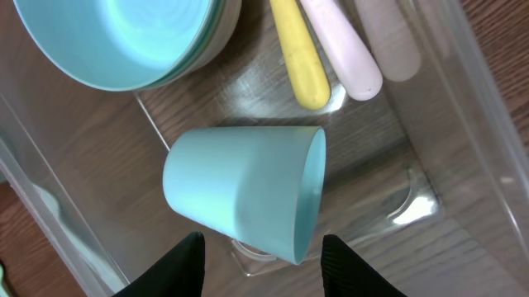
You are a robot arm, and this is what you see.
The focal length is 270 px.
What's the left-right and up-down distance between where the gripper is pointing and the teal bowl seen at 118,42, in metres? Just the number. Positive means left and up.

[0.099, 0.058]

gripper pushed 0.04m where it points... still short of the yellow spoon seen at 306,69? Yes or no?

yes

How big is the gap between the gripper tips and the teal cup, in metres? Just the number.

0.044

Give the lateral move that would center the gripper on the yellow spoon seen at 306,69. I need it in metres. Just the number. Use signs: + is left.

-0.026

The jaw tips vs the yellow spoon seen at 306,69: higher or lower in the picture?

lower

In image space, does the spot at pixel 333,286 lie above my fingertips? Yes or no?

no

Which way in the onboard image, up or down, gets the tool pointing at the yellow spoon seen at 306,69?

up

